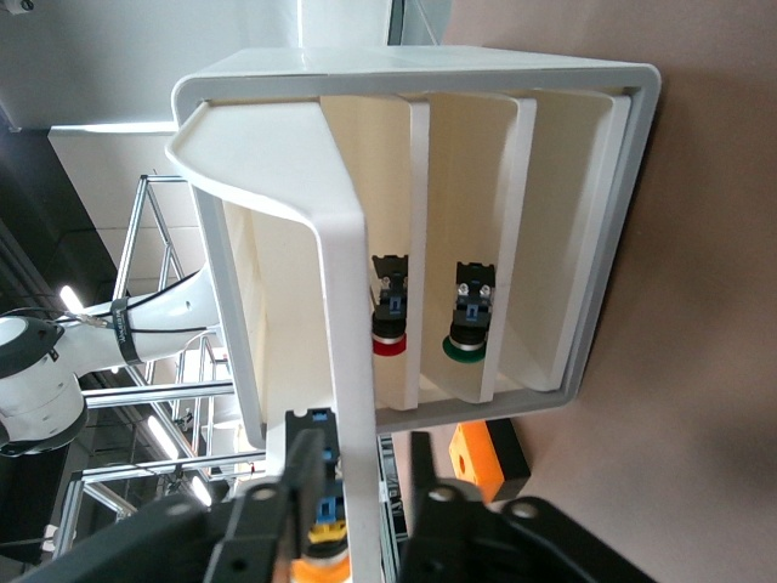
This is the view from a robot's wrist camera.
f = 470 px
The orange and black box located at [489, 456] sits 0.541 metres from the camera.
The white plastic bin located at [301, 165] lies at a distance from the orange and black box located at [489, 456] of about 0.464 metres.
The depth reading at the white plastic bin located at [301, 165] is 0.163 metres.
